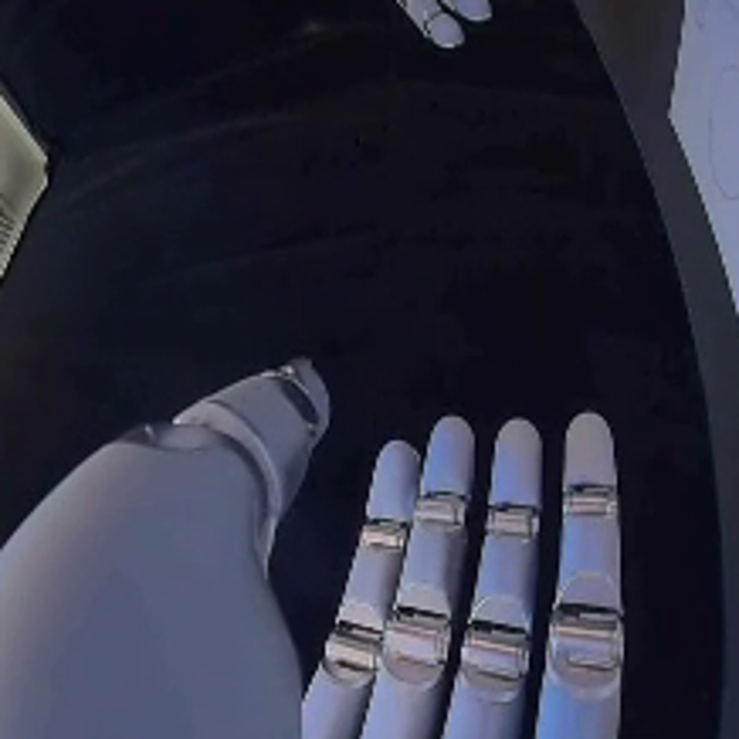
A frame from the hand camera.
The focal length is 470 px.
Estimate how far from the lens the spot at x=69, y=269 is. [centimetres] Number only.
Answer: 111.9
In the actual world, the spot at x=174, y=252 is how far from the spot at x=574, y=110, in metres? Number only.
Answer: 0.937
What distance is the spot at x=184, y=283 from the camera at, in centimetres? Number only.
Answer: 98.0
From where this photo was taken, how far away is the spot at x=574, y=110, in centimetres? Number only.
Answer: 98.5
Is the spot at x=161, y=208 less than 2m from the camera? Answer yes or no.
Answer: yes
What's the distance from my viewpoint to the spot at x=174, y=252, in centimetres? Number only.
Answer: 103.3
